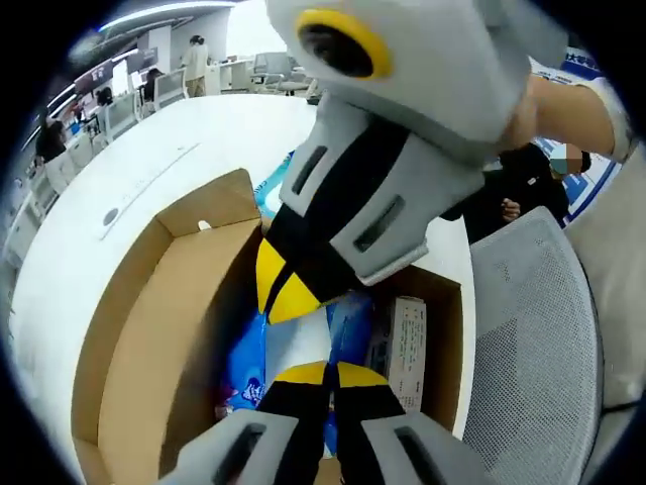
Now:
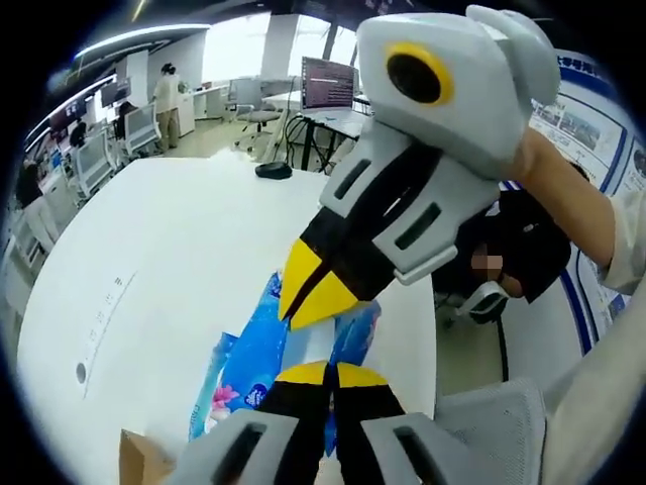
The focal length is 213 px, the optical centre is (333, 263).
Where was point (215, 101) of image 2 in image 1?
[241, 73]
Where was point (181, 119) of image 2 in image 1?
[207, 88]
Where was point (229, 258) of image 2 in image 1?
[293, 133]
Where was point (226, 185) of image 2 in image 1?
[282, 105]
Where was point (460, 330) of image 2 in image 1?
hidden
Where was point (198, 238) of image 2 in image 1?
[263, 125]
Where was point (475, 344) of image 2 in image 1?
hidden
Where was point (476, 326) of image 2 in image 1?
hidden
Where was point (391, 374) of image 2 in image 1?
hidden
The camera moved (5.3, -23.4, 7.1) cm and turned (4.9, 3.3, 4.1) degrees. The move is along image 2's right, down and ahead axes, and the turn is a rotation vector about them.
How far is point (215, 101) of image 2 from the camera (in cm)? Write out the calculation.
Same point in image 1: (241, 73)
Lens distortion: too large to triangulate
Estimated depth ≈ 266.3 cm
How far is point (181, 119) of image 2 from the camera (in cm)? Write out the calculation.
Same point in image 1: (207, 88)
Lens distortion: too large to triangulate
Estimated depth ≈ 210.3 cm
